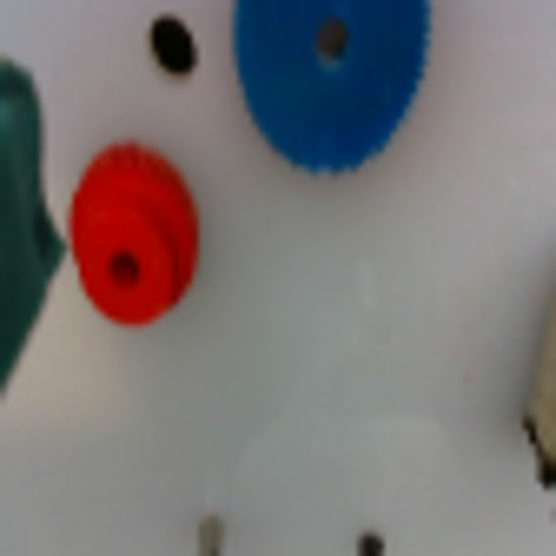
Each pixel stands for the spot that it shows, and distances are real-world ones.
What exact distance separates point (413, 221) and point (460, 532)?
21.7 cm

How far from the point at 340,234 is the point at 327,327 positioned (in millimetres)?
50

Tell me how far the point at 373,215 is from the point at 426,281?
0.147 feet

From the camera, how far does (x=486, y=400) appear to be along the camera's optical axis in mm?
268

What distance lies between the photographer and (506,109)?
0.702ft

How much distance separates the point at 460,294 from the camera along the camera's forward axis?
0.819ft

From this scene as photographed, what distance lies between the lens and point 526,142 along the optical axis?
0.218 metres

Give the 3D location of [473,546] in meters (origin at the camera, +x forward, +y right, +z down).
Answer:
(0.305, 0.131, 0.183)

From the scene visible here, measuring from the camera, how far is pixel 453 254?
0.795 ft

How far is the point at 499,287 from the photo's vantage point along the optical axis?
24.7 cm

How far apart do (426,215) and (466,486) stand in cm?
17.6

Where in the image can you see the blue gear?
(334, 76)

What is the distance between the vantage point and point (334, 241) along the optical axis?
0.242 m

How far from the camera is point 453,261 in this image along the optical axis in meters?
0.244

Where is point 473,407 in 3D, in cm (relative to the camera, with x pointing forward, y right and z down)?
(27.1, 11.0, 7.4)
